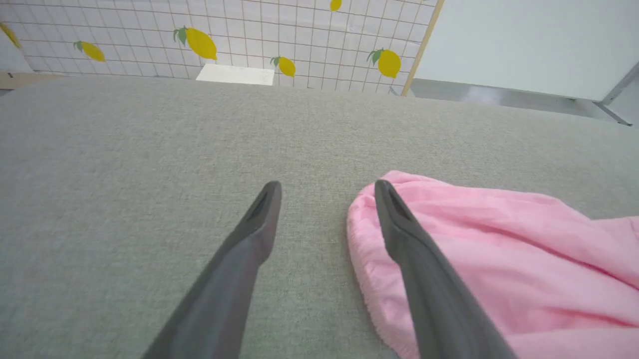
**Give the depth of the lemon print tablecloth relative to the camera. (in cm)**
74.7 centimeters.

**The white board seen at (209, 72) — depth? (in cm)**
Roughly 74.0 centimeters from the viewpoint.

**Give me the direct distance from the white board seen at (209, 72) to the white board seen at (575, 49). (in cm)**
~143.1 centimeters

